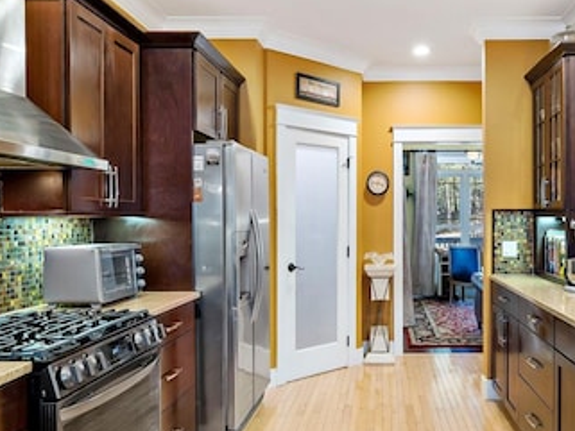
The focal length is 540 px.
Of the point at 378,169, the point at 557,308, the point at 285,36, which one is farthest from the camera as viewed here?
the point at 378,169

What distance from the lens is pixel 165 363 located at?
9.57 feet

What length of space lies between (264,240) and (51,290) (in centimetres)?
138

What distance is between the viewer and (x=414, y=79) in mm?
5367

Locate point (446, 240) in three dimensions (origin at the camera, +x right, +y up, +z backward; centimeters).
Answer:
(263, -41, -856)

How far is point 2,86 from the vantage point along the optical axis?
2.49 meters

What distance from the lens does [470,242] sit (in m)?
8.45

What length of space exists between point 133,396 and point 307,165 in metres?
2.97

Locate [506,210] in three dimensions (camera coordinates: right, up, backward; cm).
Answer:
(172, 5, -404)

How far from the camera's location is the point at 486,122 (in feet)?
13.4

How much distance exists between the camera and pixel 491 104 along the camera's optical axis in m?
4.10

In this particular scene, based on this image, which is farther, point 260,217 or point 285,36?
point 285,36

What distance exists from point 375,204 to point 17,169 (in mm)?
3371

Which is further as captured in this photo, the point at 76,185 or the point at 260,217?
the point at 260,217

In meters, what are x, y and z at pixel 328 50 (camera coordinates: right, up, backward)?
(0.39, 1.44, -4.85)

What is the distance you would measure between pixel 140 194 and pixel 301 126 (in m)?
1.74

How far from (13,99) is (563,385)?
2.62m

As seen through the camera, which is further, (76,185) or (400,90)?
(400,90)

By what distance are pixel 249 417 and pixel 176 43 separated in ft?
8.02

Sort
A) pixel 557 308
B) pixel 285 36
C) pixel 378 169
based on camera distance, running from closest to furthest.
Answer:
1. pixel 557 308
2. pixel 285 36
3. pixel 378 169

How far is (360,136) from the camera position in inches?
210

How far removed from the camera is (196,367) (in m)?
3.31

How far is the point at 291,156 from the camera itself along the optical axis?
467 cm
